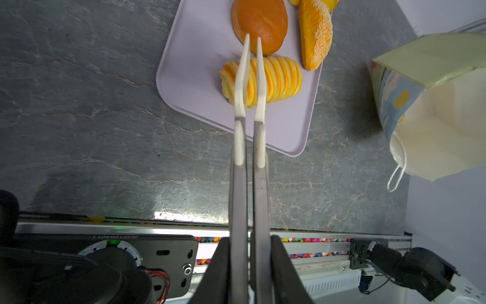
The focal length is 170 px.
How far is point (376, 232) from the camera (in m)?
0.508
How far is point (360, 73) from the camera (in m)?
0.456
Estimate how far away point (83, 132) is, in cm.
18.5
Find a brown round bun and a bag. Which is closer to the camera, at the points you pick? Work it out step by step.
Brown round bun: at (260, 19), depth: about 24.3 cm
Bag: at (427, 77), depth: about 27.7 cm
Depths: 24.3 < 27.7
Closer: brown round bun
